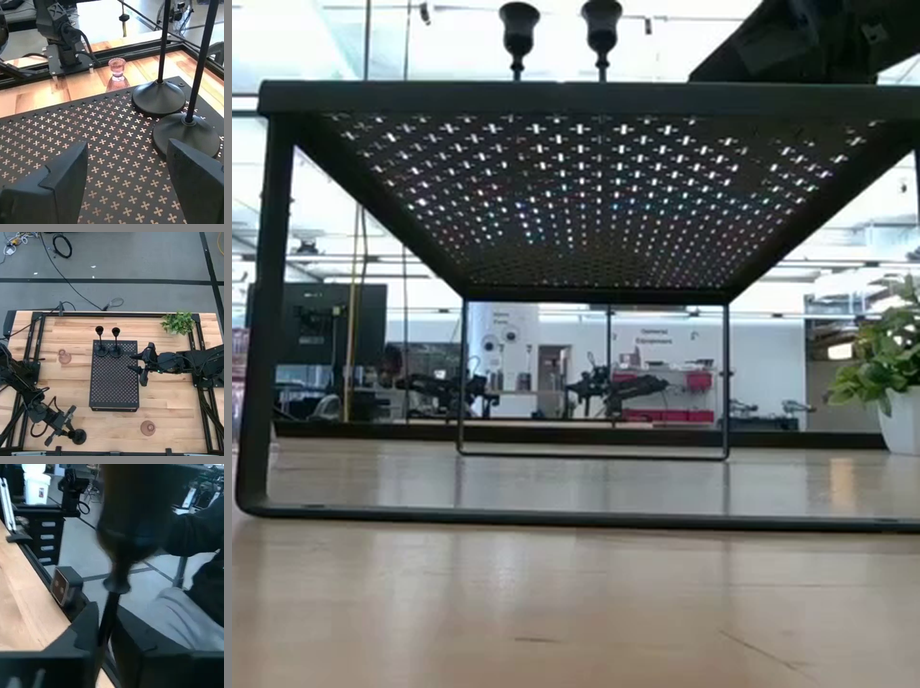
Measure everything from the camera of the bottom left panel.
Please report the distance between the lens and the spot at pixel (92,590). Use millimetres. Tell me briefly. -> Close to 1773 mm.
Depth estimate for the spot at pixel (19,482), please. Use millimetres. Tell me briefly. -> Around 3267 mm.
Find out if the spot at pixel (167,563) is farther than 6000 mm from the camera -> no
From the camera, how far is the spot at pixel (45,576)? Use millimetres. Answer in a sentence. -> It's about 359 mm away.
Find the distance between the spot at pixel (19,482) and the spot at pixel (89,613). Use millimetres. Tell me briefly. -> Just about 3901 mm.
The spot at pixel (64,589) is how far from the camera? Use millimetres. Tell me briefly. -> Close to 276 mm.
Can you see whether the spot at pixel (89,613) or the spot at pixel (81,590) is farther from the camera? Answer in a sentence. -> The spot at pixel (81,590) is the more distant one.
